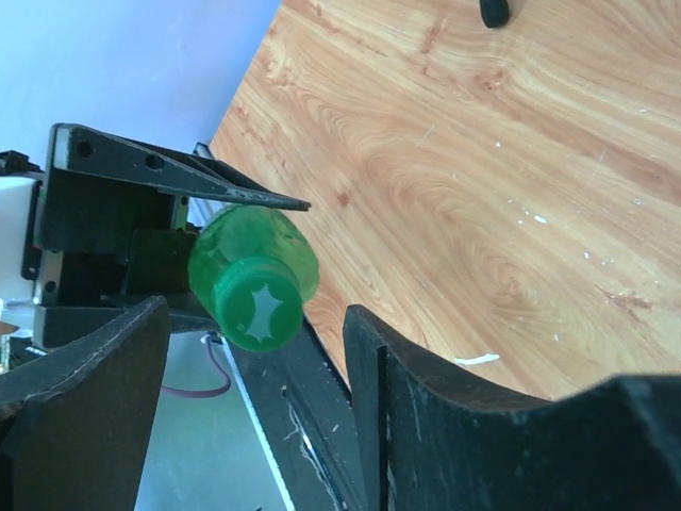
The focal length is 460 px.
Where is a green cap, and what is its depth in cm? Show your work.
Position in the image: (256, 297)
Edges: (258, 258), (258, 350)
Size in the image = 350 − 258 = 92 px
Real size ≈ 3.2 cm
Depth = focal length × real size / size in the image = 460 × 3.2 / 92 = 16.0 cm
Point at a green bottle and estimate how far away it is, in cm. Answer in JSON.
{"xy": [253, 263], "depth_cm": 15.7}
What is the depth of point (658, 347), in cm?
24.4
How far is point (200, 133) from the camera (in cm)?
77.0
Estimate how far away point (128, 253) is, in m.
0.253
